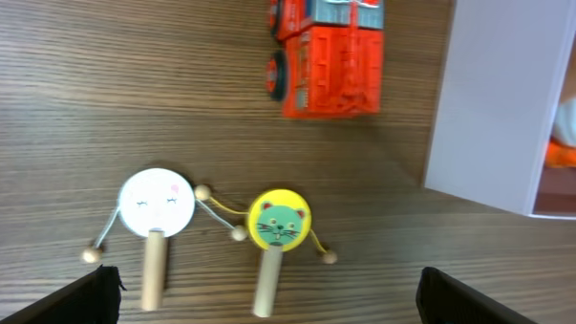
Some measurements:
How much space is there between your fingertips and the cat-face drum near (280, 220)? Give it in inches. Reply in plain English.
Answer:
Distance from the fingertips to the cat-face drum near (280, 220): 5.7 in.
sideways offset the truck near (332, 57) vs gripper
Give it in inches. Answer in a sentence.
Answer:
Taken left-right from the claw, the truck near (332, 57) is located 1.4 in to the right.
How far should the end effector advance along its axis to be level with the truck near (332, 57)? Give it in inches. Answer in a sentence.
Answer:
The axial distance from the jaws to the truck near (332, 57) is 4.3 in.
What left-right shift would put the TCP in line with the white drum near (157, 203)? Give it in inches. Answer in a sentence.
Answer:
Seen from the wrist camera, the white drum near (157, 203) is offset from the fingertips by 3.1 in to the left.
